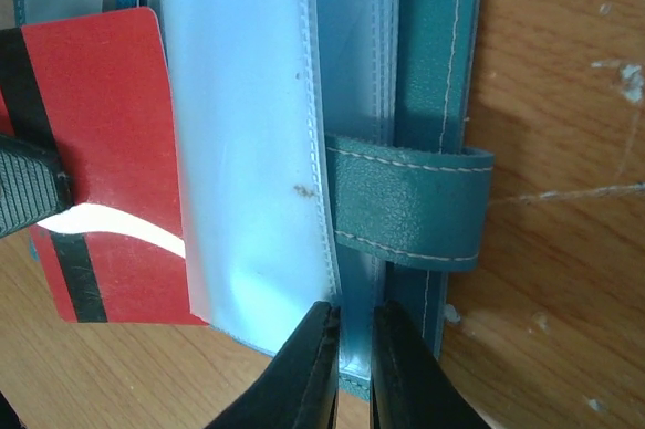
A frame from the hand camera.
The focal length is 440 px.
In the image from the wrist camera, what shift lines the gripper up on the red credit card at (84,91) (centimeters)? A rough figure will do. Format: JSON Use signs: + is left and up.

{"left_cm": 7, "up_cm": 4}

For alignment with the strap at (412,206), what lateral step should the arm take (centimeters)? A rough figure will do. Format: JSON Positive means left.

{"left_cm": -1}

gripper pushed 2 centimeters where it points... still short of the red credit card at (84,91)? Format: JSON

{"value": true}

Could you tell me the side and height adjustment to line the gripper up with the card holder at (277,1) (centimeters)? A rough figure will do. Format: JSON Positive means left and up.

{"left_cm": 2, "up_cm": 6}

Up or down, going by the wrist camera, to point the end effector at the strap at (412,206)? Format: JSON

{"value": "up"}

